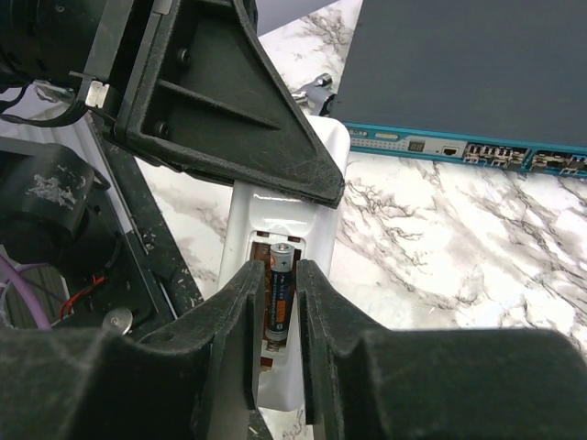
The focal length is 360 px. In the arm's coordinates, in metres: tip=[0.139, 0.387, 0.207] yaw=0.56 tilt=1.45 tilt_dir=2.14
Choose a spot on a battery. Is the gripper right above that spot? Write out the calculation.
Battery: pixel (282, 251)
Spot straight below the gripper: (281, 269)
Error right in the picture ~ 0.002 m
Error up in the picture ~ 0.005 m
Picture right, in the arm's axes = (cos(yaw), sin(yaw)) = (cos(0.56), sin(0.56)) = (0.847, 0.531)
Picture up, in the arm's axes = (-sin(yaw), cos(yaw)) = (-0.531, 0.847)
Move = error right * picture right + error up * picture up = 0.002 * (0.847, 0.531) + 0.005 * (-0.531, 0.847) = (-0.001, 0.005) m
New position = tip + move = (0.139, 0.387) + (-0.001, 0.005) = (0.138, 0.392) m
Length of the move = sqrt((-0.001)**2 + 0.005**2) = 0.005 m
Lined up (within 0.02 m)? 0.005 < 0.02, so yes
